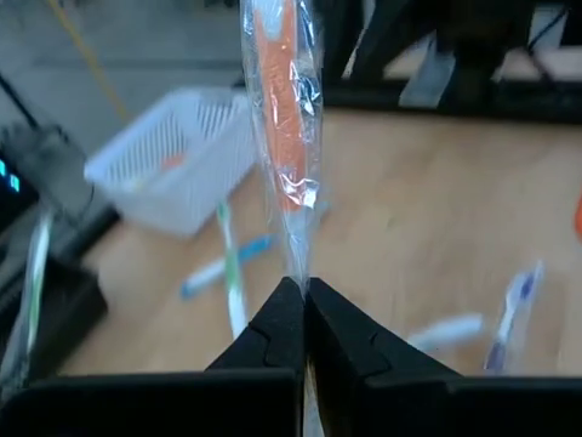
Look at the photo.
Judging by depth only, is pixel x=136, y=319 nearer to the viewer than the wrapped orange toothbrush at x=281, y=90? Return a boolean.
false
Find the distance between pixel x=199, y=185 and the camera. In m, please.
0.439 m
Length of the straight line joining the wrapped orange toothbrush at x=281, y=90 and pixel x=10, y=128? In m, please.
3.575 m
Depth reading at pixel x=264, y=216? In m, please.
0.459 m
